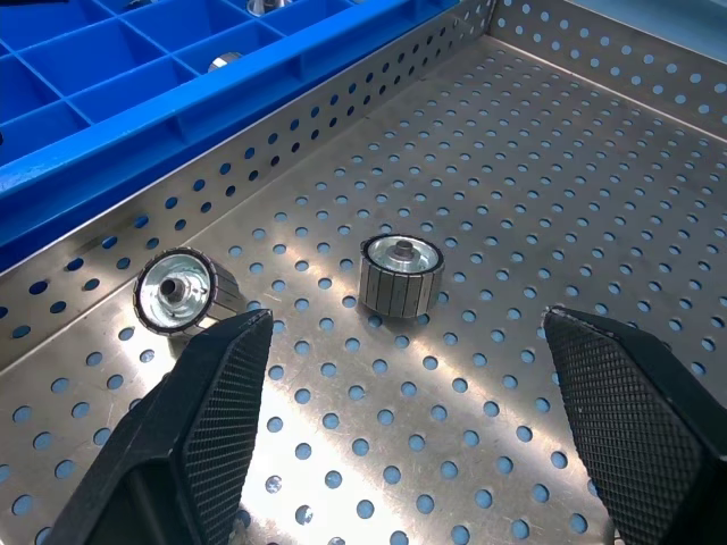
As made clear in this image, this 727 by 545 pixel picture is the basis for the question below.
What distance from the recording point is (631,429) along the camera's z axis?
71 mm

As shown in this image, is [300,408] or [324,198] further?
[324,198]

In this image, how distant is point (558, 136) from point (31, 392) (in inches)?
12.92

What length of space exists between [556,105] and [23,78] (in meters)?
0.332

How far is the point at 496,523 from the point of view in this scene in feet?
0.543

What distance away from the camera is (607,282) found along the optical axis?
0.774 feet

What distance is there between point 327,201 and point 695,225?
219mm

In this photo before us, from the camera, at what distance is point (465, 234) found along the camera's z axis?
0.816 ft

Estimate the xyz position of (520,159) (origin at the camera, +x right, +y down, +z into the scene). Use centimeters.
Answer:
(10.5, -7.4, 28.8)

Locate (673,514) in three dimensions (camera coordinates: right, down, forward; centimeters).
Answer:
(4.4, 3.4, 6.2)

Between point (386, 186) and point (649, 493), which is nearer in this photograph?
point (649, 493)

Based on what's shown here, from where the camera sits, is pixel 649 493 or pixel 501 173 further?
pixel 501 173

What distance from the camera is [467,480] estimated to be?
173 mm

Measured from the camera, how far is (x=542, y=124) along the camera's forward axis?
310 millimetres

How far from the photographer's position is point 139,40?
0.255m

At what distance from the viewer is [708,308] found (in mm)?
232

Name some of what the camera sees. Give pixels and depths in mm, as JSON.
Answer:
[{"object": "upright roller", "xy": [400, 274], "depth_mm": 191}]

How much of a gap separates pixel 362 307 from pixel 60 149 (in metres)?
0.141
